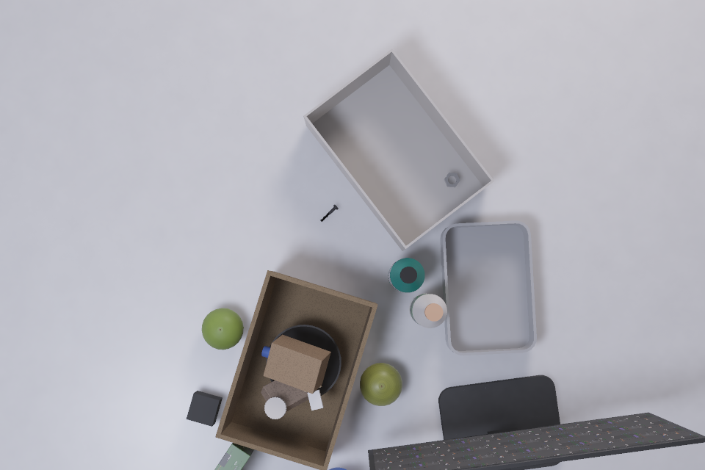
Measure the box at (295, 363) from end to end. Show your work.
Physical span ≈ 10.2 cm
Edge pixels: (268, 354), (324, 373)
Span in the image = √((324 - 268)² + (373 - 354)²) = 59 px
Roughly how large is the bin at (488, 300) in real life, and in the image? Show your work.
Physical span ≈ 24.7 cm
Edge pixels: (484, 222), (491, 353)
Span in the image = √((491 - 484)² + (353 - 222)²) = 131 px
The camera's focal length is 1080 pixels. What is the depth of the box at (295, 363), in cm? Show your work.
Distance = focal length · physical span / span in the image = 1080 · 10.2 / 59 = 186.7 cm
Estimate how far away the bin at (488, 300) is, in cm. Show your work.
Distance = focal length · physical span / span in the image = 1080 · 24.7 / 131 = 203.6 cm
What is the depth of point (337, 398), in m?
2.017
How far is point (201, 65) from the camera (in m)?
2.049
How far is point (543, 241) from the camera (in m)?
2.035
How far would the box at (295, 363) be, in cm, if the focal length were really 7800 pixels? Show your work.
Distance = focal length · physical span / span in the image = 7800 · 10.2 / 59 = 1348.5 cm
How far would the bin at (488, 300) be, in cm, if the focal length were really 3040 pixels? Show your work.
Distance = focal length · physical span / span in the image = 3040 · 24.7 / 131 = 573.2 cm
